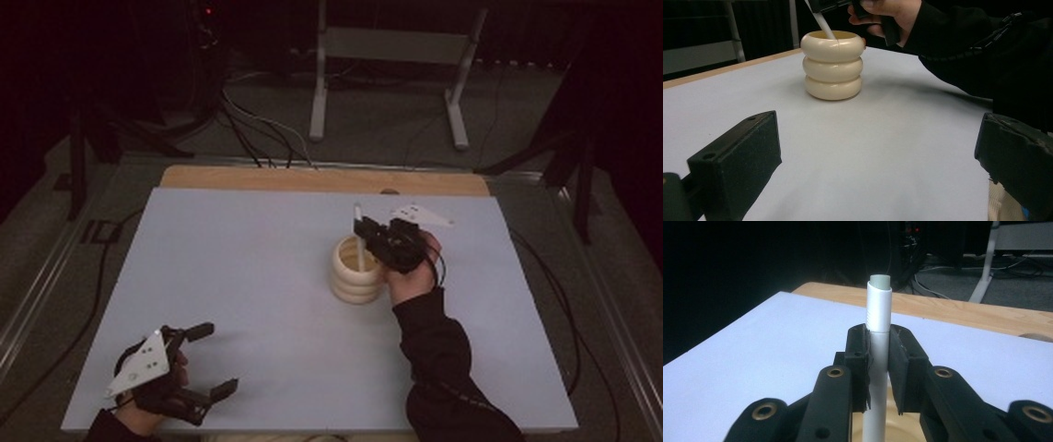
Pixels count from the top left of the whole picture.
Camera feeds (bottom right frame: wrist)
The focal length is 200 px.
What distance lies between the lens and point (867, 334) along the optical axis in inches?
3.56

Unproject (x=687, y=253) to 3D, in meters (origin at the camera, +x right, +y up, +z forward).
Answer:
(-0.534, 0.243, 0.623)

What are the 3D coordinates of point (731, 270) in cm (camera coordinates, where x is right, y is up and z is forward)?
(-48.3, 23.3, 75.9)

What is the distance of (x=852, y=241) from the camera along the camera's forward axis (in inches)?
56.04

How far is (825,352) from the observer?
1.047 feet

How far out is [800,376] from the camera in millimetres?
291

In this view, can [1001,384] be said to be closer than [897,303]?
Yes

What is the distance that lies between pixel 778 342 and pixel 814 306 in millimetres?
120

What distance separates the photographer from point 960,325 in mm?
306

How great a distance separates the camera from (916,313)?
0.39 meters

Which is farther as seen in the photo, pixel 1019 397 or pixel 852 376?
pixel 1019 397

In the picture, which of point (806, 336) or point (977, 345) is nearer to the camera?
point (977, 345)

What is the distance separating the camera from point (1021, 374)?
0.734 ft

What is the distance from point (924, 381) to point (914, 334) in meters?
0.25

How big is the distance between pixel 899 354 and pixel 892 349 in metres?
0.01

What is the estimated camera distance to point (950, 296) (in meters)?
1.46

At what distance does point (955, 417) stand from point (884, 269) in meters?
1.53

